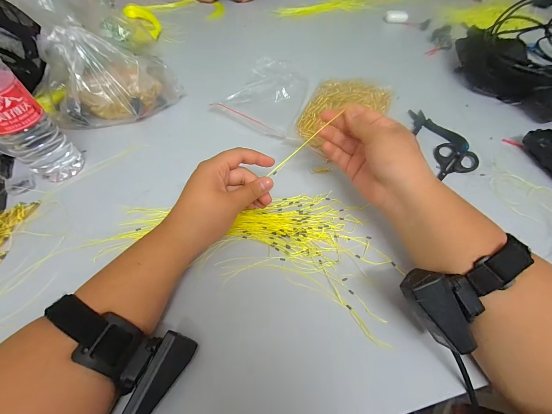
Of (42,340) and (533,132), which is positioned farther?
(533,132)

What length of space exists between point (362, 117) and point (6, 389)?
36.2 centimetres

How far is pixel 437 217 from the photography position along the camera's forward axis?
0.24 m

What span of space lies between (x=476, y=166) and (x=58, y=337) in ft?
1.75

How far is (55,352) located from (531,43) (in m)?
1.06

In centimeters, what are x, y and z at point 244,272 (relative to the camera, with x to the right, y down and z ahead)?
(-3.6, 7.4, 29.2)

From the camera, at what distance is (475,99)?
516mm

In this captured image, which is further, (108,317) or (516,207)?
(516,207)

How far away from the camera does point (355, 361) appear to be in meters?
0.25

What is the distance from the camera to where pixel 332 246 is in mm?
315

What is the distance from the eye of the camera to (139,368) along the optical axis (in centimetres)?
20.9

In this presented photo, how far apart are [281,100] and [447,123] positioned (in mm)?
318

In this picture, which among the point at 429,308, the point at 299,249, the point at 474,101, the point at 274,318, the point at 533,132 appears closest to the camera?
the point at 429,308

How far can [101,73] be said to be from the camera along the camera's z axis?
15.43 inches

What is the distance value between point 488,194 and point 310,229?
10.60 inches

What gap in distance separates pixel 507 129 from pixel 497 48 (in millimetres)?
215

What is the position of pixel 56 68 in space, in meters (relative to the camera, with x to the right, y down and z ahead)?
(-0.338, -0.213, 0.396)

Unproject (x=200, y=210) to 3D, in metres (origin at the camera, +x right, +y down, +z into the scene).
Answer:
(-0.071, 0.003, 0.242)

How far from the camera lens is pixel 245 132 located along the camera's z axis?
1.473 feet

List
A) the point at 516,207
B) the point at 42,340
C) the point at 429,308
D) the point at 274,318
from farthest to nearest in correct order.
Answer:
the point at 516,207, the point at 274,318, the point at 429,308, the point at 42,340

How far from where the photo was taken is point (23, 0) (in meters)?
0.45

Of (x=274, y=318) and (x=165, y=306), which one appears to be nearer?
(x=165, y=306)

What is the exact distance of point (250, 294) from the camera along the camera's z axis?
0.922 feet
